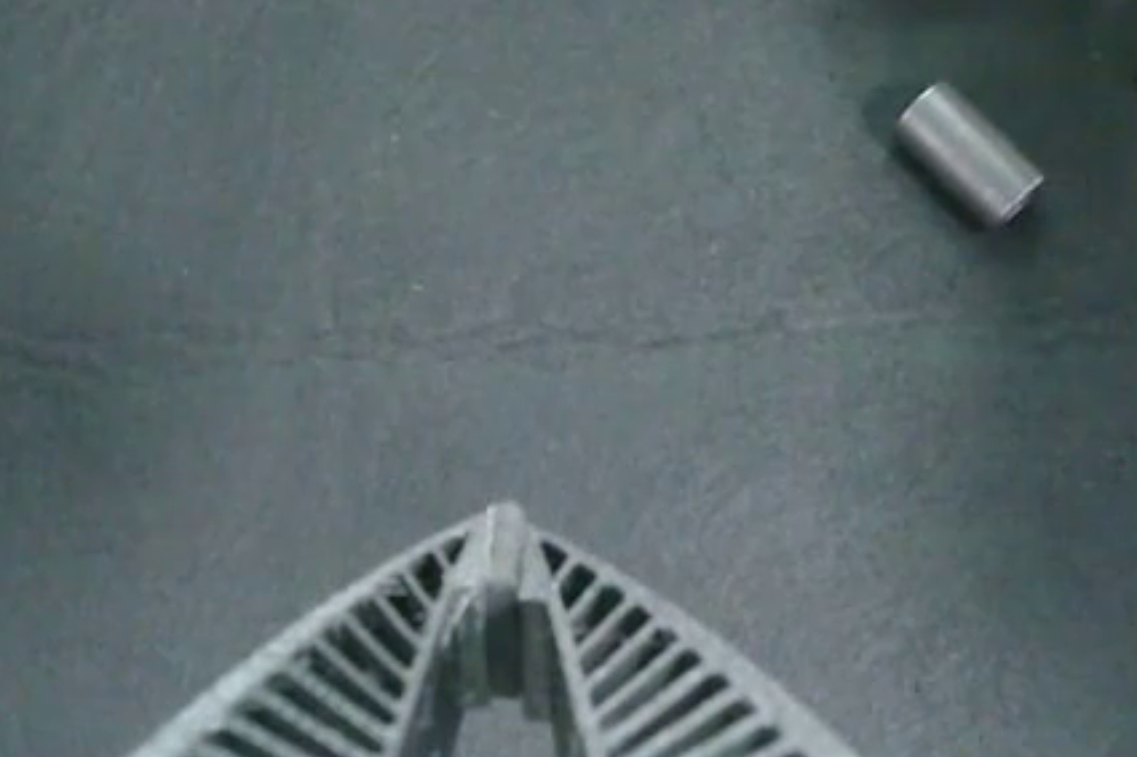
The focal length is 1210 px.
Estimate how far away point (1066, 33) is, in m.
0.295
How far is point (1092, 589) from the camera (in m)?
0.266
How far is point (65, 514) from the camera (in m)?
0.290
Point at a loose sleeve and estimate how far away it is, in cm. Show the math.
Location: (969, 156)
Edge pixels: (914, 103), (1020, 209)
Span in pixels = sqrt((1020 - 914)^2 + (209 - 103)^2) = 150 px
Actual span ≈ 3.4 cm
Depth = focal length * actual span / span in pixels = 1210 * 3.4 / 150 = 27.4 cm
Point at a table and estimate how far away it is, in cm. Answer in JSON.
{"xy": [164, 164], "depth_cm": 30.9}
